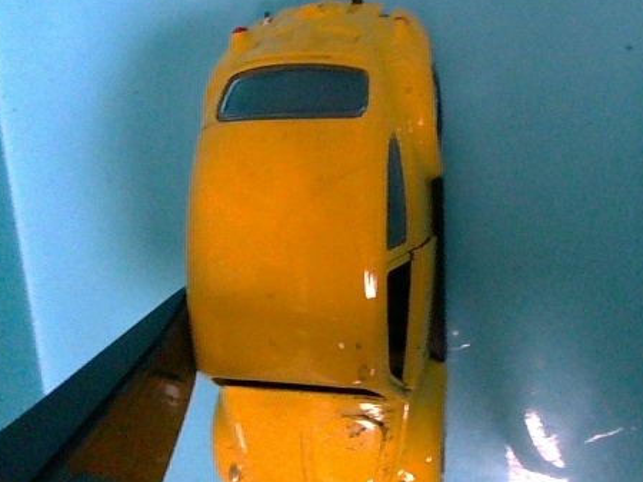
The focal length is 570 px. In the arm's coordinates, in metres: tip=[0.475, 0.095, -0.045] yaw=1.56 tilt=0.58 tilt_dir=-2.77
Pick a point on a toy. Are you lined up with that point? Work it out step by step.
Toy: pixel (313, 249)
Where the gripper would land: (428, 291)
Error right in the picture: about -0.014 m
Error up in the picture: about 0.010 m
Picture right, in the arm's axes = (cos(yaw), sin(yaw)) = (cos(1.56), sin(1.56)) = (0.011, 1.000)
Picture up, in the arm's axes = (-sin(yaw), cos(yaw)) = (-1.000, 0.011)
Move = error right * picture right + error up * picture up = -0.014 * (0.011, 1.000) + 0.010 * (-1.000, 0.011) = (-0.010, -0.014) m
New position = tip + move = (0.475, 0.095) + (-0.010, -0.014) = (0.465, 0.081) m
Length of the move = sqrt((-0.010)^2 + (-0.014)^2) = 0.017 m
Lined up (within 0.02 m)? 0.017 < 0.02, so yes
